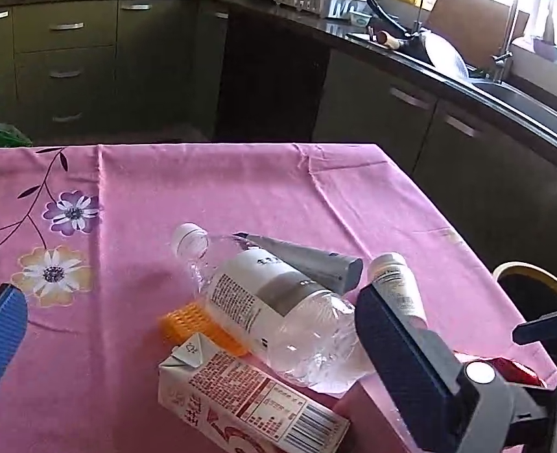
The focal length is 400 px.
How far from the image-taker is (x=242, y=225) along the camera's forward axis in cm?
42.3

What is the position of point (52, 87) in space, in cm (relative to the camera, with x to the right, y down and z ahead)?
(-97.0, -60.2, 146.3)

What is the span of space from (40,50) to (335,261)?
5.400 feet

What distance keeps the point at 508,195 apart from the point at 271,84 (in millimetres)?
946

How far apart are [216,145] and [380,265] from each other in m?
0.262

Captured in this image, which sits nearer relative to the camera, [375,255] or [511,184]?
[375,255]

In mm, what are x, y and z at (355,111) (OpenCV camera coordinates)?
(240, -337, 1160)

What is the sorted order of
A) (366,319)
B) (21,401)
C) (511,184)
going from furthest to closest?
(511,184) > (21,401) > (366,319)

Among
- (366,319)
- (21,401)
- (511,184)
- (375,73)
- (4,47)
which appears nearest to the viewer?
(366,319)

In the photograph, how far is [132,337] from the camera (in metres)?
0.282

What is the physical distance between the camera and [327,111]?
1.249 meters

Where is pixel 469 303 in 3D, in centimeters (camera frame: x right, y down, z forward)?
(21.2, 8.7, 39.8)

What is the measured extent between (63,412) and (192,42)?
1.868 m

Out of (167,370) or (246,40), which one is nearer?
(167,370)

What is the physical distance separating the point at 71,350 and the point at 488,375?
272 mm

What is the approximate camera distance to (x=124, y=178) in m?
0.425

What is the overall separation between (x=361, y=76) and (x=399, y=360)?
113.0cm

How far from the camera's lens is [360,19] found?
143.2 centimetres

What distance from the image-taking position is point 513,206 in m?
0.839

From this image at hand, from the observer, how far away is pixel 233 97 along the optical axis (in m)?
1.638

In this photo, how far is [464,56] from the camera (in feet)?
4.055

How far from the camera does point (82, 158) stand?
414mm
